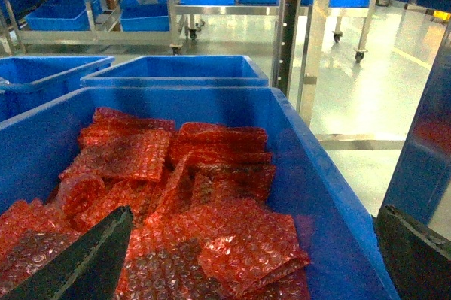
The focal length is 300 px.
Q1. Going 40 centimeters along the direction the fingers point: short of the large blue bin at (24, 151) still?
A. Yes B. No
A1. B

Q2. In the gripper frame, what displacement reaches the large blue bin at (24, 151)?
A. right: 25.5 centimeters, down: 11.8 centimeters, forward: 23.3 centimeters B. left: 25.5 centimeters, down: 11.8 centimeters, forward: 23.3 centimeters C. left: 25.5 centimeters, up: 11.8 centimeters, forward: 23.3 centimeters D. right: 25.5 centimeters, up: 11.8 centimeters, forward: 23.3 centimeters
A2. B

